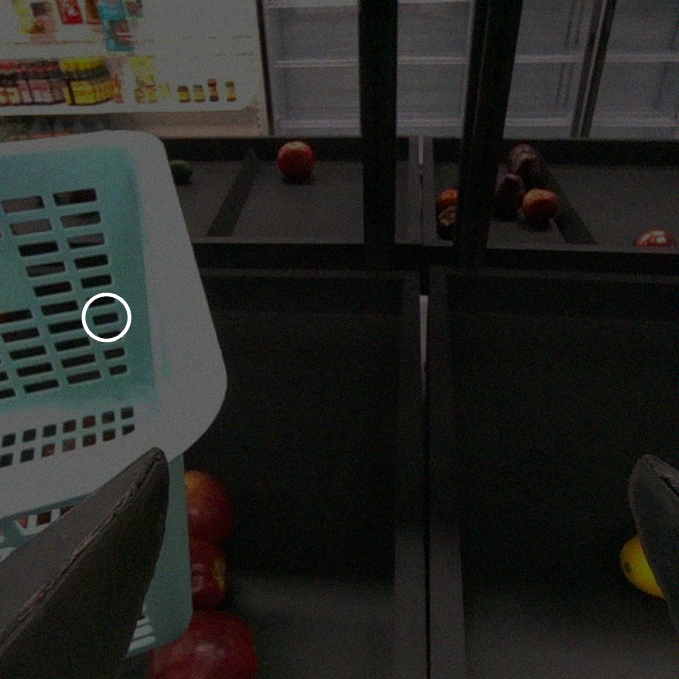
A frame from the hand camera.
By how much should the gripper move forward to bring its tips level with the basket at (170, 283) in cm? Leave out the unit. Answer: 14.2
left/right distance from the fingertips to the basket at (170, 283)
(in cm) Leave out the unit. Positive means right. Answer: -8.5
